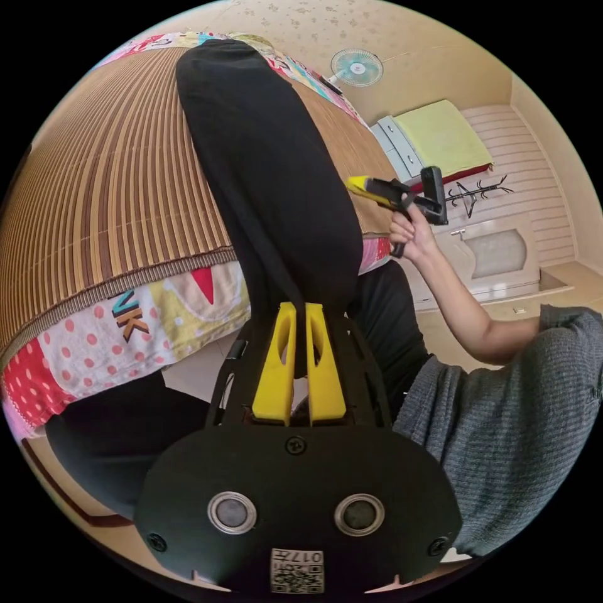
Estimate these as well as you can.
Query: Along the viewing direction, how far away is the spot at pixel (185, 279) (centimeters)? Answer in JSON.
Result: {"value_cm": 12.8}
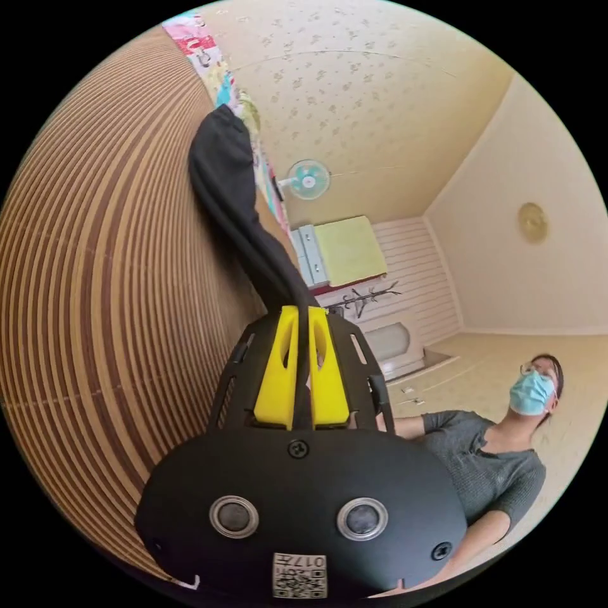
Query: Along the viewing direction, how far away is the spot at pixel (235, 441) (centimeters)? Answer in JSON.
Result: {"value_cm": 4.6}
